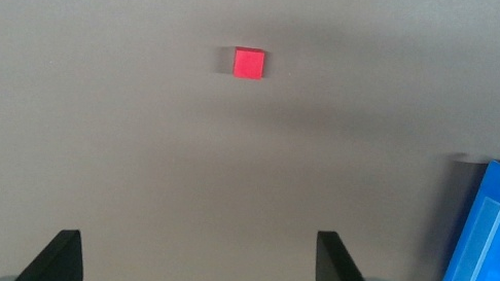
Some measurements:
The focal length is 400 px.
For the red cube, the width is 1.4 inches.
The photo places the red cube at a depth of 19.9 inches.
